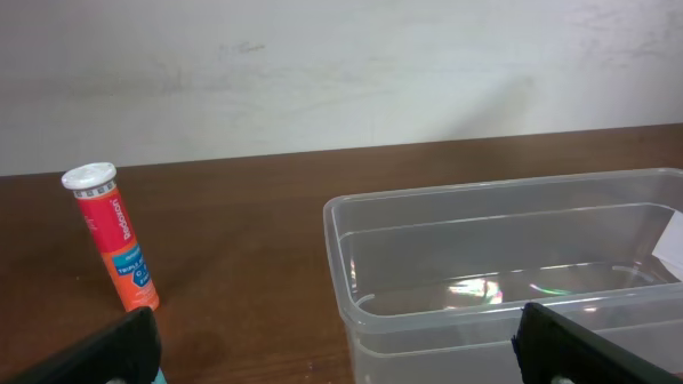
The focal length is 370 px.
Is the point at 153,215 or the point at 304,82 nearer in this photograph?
the point at 153,215

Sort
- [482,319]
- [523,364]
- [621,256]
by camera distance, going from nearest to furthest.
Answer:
[523,364]
[482,319]
[621,256]

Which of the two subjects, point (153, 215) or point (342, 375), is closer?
point (342, 375)

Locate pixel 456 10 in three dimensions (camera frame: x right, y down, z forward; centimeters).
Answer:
(17.5, -27.6, 56.3)

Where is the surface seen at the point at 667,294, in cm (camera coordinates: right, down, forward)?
(19.7, 6.2, 22.1)

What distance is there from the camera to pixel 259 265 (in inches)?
14.99

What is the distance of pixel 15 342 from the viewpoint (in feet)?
1.003

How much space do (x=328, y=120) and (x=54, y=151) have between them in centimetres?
44.1

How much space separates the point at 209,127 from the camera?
600mm

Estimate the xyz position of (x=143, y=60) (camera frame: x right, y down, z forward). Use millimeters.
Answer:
(-291, -193, 542)

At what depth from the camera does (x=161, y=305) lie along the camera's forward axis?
0.337 metres

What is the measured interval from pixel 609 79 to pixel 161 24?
73.8cm

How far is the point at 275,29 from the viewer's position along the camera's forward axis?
54.5cm

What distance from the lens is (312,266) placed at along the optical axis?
37.8 cm

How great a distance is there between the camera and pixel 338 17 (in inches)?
21.59

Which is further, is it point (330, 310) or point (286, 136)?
point (286, 136)

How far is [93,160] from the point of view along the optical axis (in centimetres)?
60.2

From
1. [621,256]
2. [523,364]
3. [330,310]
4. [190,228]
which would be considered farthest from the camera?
[190,228]

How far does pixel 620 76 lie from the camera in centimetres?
64.5

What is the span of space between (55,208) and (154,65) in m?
0.242

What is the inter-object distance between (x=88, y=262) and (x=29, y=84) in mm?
330

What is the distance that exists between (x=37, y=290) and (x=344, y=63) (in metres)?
0.478

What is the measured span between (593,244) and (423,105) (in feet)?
1.140
